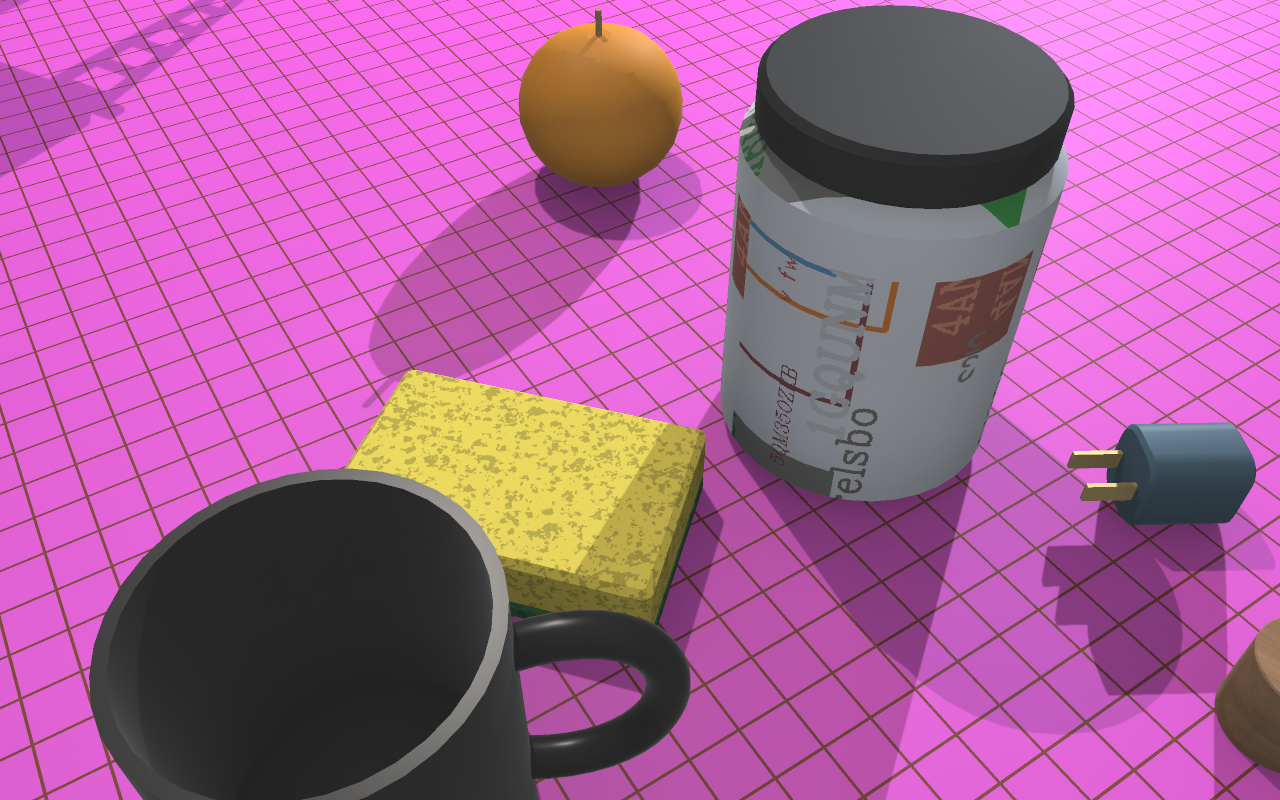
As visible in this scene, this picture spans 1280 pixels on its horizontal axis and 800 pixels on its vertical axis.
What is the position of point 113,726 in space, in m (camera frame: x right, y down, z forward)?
(-0.092, 0.057, 0.190)

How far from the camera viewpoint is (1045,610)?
1.011ft

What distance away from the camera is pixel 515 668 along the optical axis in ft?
0.714

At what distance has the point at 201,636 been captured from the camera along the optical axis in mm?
236

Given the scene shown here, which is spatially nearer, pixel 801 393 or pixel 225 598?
pixel 225 598

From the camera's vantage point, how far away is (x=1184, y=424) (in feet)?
1.056

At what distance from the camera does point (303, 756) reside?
27.3cm

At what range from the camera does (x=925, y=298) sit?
0.272 meters

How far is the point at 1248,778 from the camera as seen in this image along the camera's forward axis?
273 mm

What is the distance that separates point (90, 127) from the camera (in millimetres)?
487

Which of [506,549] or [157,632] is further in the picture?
[506,549]

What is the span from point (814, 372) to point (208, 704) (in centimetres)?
17.2

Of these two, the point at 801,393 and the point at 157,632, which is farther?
the point at 801,393

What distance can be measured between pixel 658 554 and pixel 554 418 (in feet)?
0.192

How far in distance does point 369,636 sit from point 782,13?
1.363 ft

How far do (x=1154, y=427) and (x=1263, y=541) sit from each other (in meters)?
0.049

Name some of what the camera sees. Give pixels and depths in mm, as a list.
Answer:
- sponge (550, 488): 306 mm
- charger (1173, 473): 310 mm

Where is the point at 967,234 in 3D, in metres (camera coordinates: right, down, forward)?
(0.078, -0.039, 0.260)
